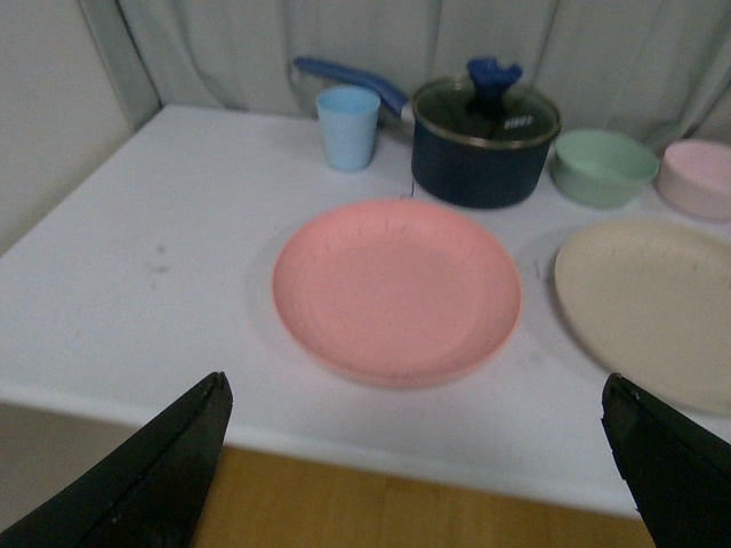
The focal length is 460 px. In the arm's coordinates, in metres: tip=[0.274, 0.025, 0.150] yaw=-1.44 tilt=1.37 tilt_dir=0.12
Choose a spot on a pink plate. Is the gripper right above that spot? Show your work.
Pink plate: pixel (395, 287)
Going straight down, the gripper lands: below the picture
Offset right in the picture ≈ 0.033 m
Offset up in the picture ≈ 0.270 m
Picture right, in the arm's axes = (cos(yaw), sin(yaw)) = (cos(-1.44), sin(-1.44)) = (0.130, -0.991)
Picture up, in the arm's axes = (-sin(yaw), cos(yaw)) = (0.991, 0.130)
Move = offset right * picture right + offset up * picture up = 0.033 * (0.130, -0.991) + 0.270 * (0.991, 0.130) = (0.272, 0.002) m
New position = tip + move = (0.274, 0.025) + (0.272, 0.002) = (0.546, 0.027) m
Length of the move = sqrt(0.272^2 + 0.002^2) = 0.272 m
Lined up (within 0.02 m)? 0.272 >= 0.02, so no
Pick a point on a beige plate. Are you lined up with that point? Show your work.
Beige plate: pixel (651, 303)
Going straight down, the gripper lands: below the picture
Offset right in the picture ≈ 0.277 m
Offset up in the picture ≈ 0.248 m
Picture right, in the arm's axes = (cos(yaw), sin(yaw)) = (cos(-1.44), sin(-1.44)) = (0.130, -0.991)
Picture up, in the arm's axes = (-sin(yaw), cos(yaw)) = (0.991, 0.130)
Move = offset right * picture right + offset up * picture up = 0.277 * (0.130, -0.991) + 0.248 * (0.991, 0.130) = (0.282, -0.242) m
New position = tip + move = (0.274, 0.025) + (0.282, -0.242) = (0.556, -0.217) m
Length of the move = sqrt(0.282^2 + (-0.242)^2) = 0.372 m
Lined up (within 0.02 m)? 0.372 >= 0.02, so no
